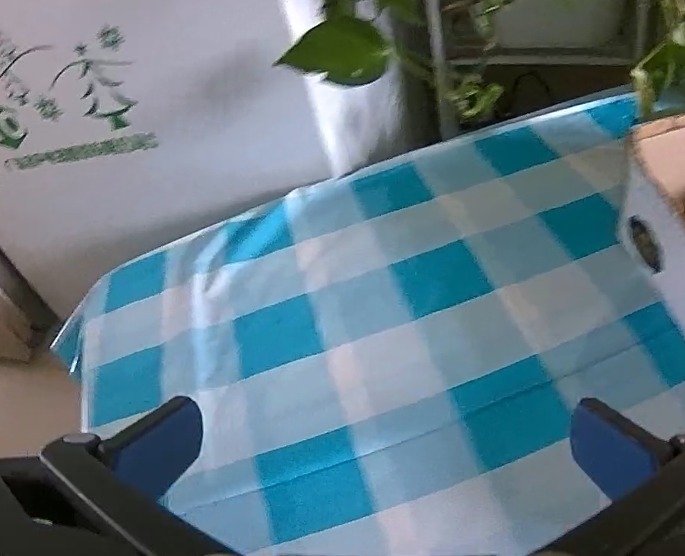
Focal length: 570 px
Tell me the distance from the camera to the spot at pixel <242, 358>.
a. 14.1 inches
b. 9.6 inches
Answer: a.
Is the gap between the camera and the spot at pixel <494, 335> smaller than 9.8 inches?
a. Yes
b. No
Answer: b.
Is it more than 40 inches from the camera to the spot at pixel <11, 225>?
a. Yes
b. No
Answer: b.
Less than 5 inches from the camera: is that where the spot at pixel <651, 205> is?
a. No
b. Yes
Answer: a.
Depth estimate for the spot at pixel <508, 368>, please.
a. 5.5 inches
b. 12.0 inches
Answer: b.
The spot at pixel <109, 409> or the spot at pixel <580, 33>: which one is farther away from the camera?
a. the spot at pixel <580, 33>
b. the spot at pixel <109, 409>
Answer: a.
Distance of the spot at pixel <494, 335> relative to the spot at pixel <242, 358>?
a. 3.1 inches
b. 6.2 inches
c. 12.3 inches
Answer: b.
